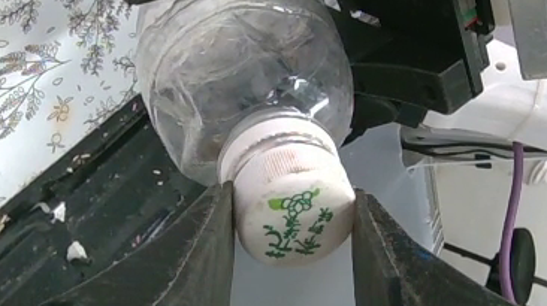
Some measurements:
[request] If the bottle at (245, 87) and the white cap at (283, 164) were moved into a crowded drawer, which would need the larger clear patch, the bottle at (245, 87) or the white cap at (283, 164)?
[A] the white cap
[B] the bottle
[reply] B
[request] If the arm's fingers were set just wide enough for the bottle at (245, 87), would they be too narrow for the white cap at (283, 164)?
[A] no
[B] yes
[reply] A
